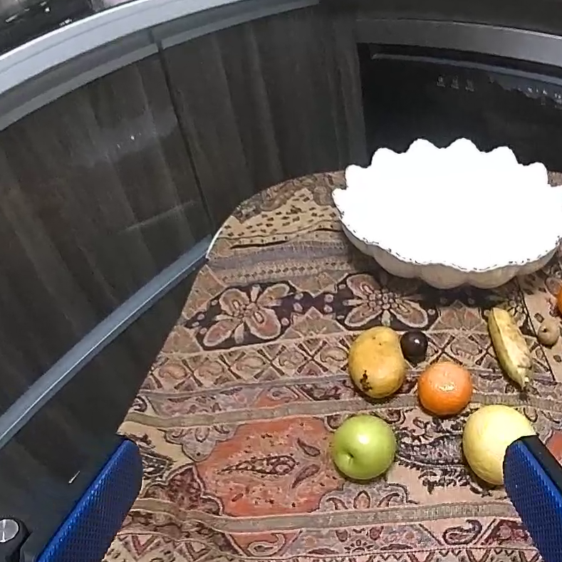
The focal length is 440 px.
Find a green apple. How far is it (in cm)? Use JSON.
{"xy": [364, 446], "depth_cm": 30.1}
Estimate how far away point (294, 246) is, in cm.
54.0
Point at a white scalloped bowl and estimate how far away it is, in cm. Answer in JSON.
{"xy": [453, 211], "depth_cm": 55.4}
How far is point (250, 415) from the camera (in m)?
0.380
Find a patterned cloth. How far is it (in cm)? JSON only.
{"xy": [257, 514], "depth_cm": 31.1}
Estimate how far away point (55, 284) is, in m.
0.494
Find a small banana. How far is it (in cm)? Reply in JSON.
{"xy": [510, 345], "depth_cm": 36.7}
